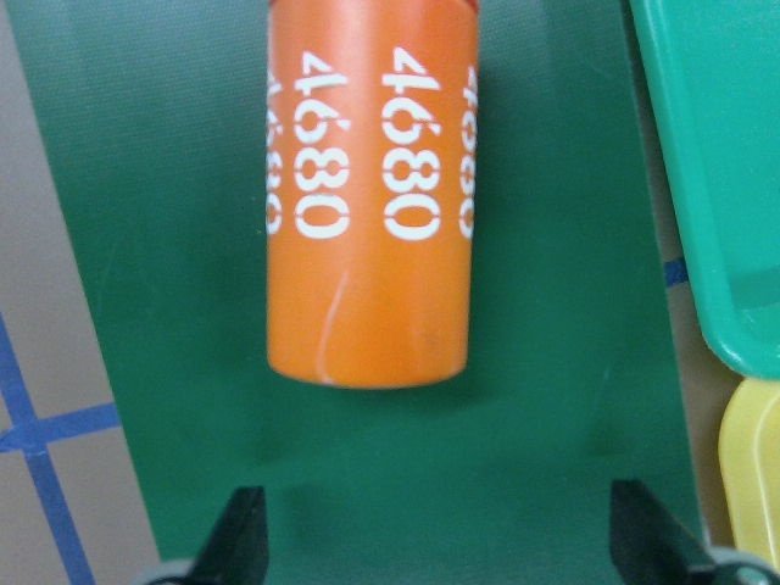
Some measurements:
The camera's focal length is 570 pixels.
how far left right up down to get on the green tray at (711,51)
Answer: For a straight-on approach to the green tray at (711,51), shift the end effector 10.4 centimetres to the right and 14.0 centimetres up.
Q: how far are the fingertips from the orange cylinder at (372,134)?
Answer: The distance separating the orange cylinder at (372,134) from the fingertips is 10.4 centimetres.
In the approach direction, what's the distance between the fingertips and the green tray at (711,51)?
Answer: The fingertips would come level with the green tray at (711,51) after a forward move of 6.1 centimetres.
